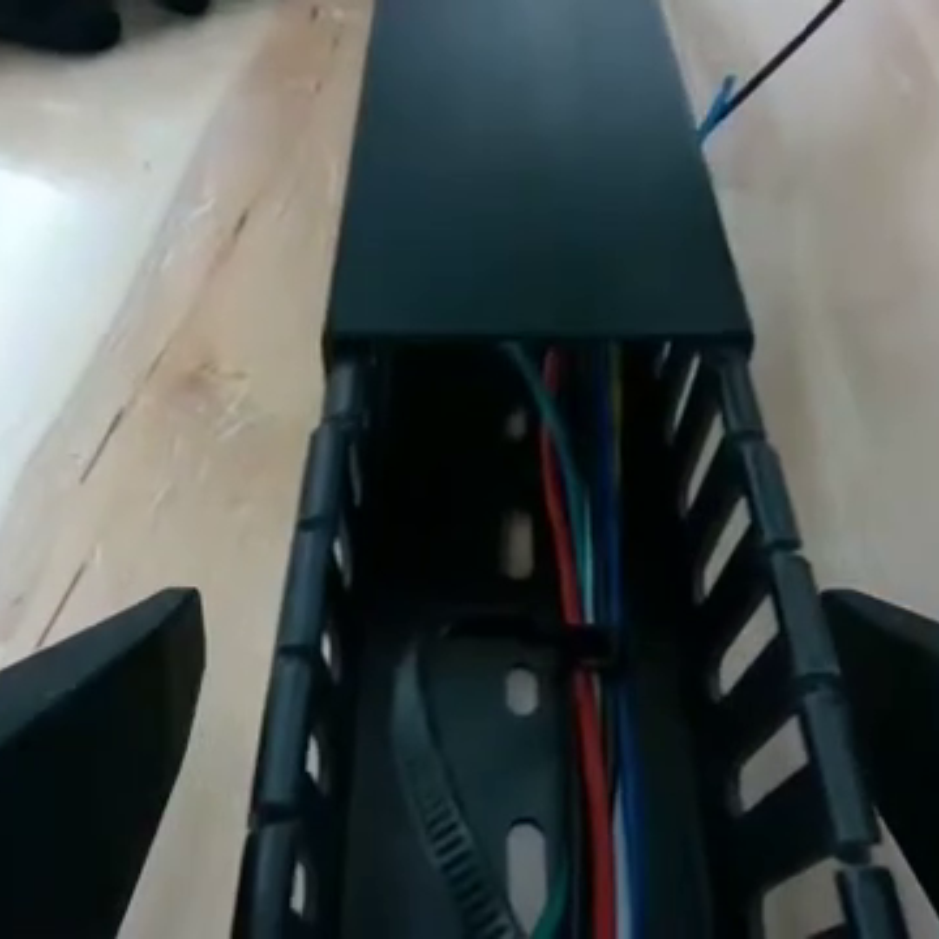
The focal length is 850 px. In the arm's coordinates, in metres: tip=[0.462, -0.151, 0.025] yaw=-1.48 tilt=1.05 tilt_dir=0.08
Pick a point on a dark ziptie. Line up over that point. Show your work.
Dark ziptie: pixel (549, 640)
Going straight down, the gripper lands at: (505, 681)
Error right in the picture ≈ 0.007 m
Error up in the picture ≈ 0.005 m
Picture right, in the arm's axes = (cos(yaw), sin(yaw)) = (cos(-1.48), sin(-1.48)) = (0.091, -0.996)
Picture up, in the arm's axes = (-sin(yaw), cos(yaw)) = (0.996, 0.091)
Move = error right × picture right + error up × picture up = 0.007 × (0.091, -0.996) + 0.005 × (0.996, 0.091) = (0.006, -0.007) m
Goal = tip + move = (0.462, -0.151) + (0.006, -0.007) = (0.468, -0.158) m
Distance to move = √(0.006² + (-0.007)²) = 0.009 m
Lined up to begin with (within 0.02 m)? 0.009 < 0.02, so yes
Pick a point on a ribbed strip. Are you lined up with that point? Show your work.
Ribbed strip: pixel (436, 781)
Going straight down, the gripper lands at: (505, 681)
Error right in the picture ≈ -0.010 m
Error up in the picture ≈ -0.014 m
Picture right, in the arm's axes = (cos(yaw), sin(yaw)) = (cos(-1.48), sin(-1.48)) = (0.091, -0.996)
Picture up, in the arm's axes = (-sin(yaw), cos(yaw)) = (0.996, 0.091)
Move = error right × picture right + error up × picture up = -0.010 × (0.091, -0.996) + (-0.014) × (0.996, 0.091) = (-0.015, 0.009) m
Goal = tip + move = (0.462, -0.151) + (-0.015, 0.009) = (0.447, -0.142) m
Distance to move = √((-0.015)² + 0.009²) = 0.017 m
Lined up (within 0.02 m)? 0.017 < 0.02, so yes
